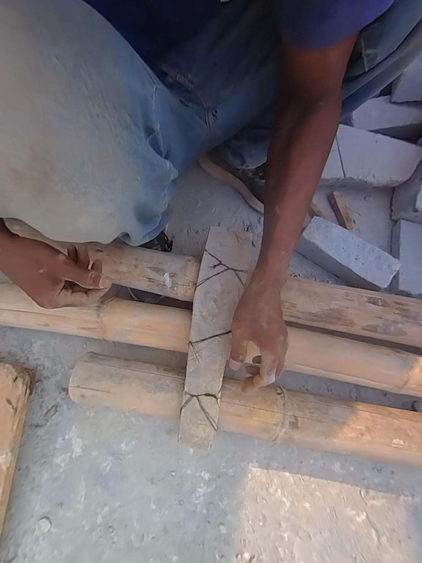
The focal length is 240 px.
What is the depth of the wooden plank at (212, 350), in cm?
41.1
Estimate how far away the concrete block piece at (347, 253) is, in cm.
53.5
